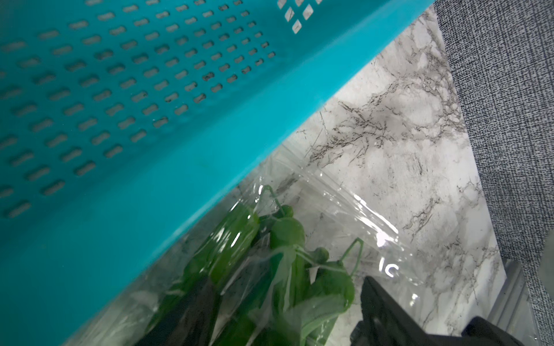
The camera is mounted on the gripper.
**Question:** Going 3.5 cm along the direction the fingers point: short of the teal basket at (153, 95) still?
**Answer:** Yes.

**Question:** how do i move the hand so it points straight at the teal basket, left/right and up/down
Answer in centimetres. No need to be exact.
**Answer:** Left by 8 cm and up by 8 cm.

